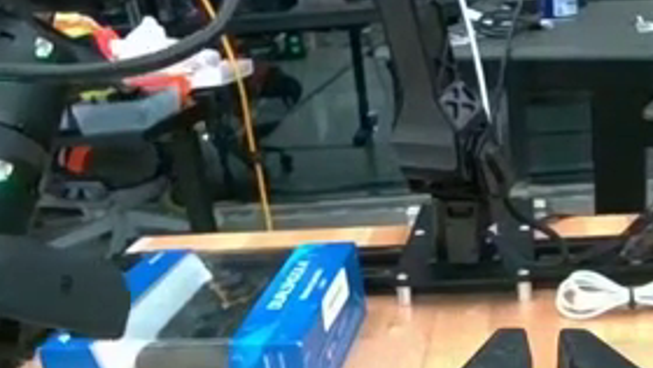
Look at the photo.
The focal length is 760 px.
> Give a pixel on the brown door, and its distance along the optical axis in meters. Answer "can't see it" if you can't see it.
can't see it
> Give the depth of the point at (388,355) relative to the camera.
0.59 m from the camera.
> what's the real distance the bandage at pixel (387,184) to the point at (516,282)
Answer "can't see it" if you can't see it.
can't see it
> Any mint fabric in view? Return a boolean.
False
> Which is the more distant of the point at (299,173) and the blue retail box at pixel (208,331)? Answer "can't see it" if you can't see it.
I'd go with the point at (299,173).
